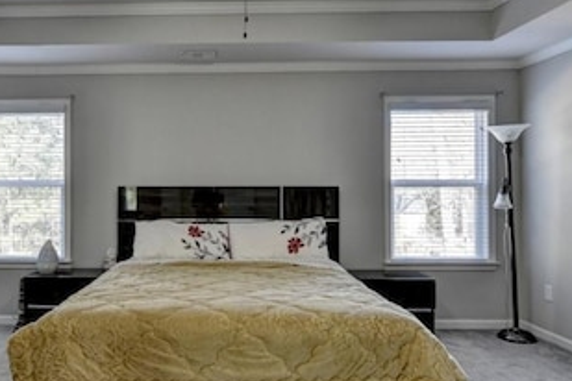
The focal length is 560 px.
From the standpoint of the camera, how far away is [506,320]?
529cm

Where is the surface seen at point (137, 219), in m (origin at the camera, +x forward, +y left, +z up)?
(4.81, 1.33, -0.26)

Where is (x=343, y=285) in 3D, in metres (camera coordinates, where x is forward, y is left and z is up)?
(3.52, -0.32, -0.58)

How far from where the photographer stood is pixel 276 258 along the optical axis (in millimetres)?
4467

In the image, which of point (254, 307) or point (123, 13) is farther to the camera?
point (123, 13)

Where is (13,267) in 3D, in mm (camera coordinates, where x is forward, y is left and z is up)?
(4670, 2461, -698)

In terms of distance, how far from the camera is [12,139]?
4.72 meters

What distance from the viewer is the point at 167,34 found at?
13.9 feet

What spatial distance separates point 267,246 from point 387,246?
120 centimetres

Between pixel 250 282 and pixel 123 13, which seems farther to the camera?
pixel 123 13

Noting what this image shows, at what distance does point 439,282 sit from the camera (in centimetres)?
521

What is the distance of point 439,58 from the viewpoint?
203 inches

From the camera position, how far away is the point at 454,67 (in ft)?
17.3

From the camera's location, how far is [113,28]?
4.18 m

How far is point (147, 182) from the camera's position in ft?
16.0

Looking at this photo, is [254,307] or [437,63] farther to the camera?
[437,63]

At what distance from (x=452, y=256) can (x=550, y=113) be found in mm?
1400

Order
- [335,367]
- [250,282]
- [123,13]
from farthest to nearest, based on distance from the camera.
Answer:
[123,13] > [250,282] > [335,367]

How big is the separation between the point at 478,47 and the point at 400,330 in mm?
2903

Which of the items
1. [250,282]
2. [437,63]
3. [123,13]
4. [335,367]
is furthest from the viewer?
[437,63]

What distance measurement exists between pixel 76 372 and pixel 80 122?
9.45 feet

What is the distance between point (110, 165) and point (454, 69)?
318 cm

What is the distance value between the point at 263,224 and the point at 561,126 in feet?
8.04
